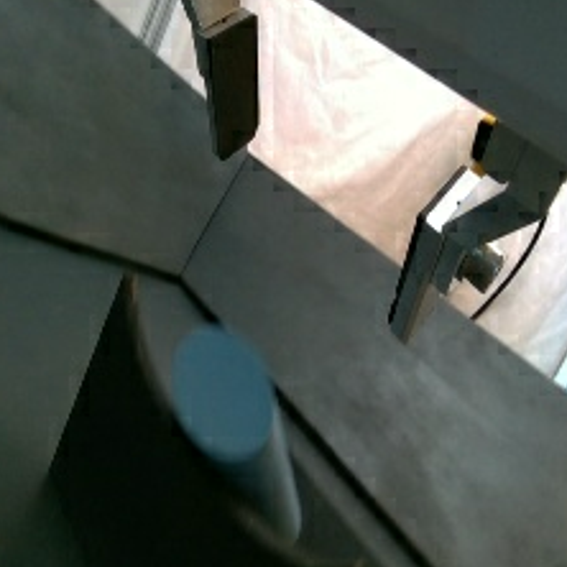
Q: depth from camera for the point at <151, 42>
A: 920 millimetres.
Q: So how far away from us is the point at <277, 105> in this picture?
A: 711 millimetres.
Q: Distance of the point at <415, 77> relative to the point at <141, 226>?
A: 427 millimetres.
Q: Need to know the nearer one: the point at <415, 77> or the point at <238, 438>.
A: The point at <238, 438>.
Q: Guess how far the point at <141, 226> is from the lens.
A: 428 millimetres.
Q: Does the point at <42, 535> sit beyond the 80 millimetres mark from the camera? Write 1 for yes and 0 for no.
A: 1
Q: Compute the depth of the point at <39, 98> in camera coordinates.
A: 351 millimetres.
